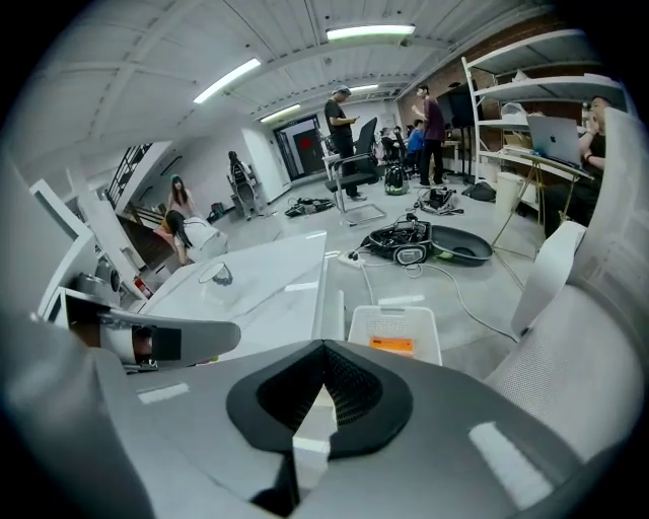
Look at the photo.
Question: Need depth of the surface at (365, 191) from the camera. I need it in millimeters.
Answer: 2574mm

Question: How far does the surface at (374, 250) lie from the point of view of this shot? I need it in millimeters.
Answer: 1008mm

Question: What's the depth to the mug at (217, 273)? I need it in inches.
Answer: 12.0in

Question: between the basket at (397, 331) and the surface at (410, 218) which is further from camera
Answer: the surface at (410, 218)

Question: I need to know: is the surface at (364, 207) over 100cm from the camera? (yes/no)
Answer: yes

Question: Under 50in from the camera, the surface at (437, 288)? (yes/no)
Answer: yes

